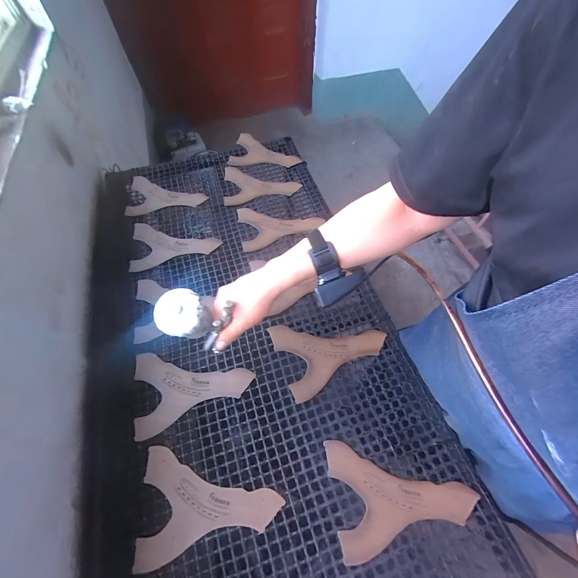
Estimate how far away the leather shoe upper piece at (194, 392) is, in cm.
53.0
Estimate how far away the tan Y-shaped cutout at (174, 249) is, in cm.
70.5
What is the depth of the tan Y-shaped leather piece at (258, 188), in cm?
80.6
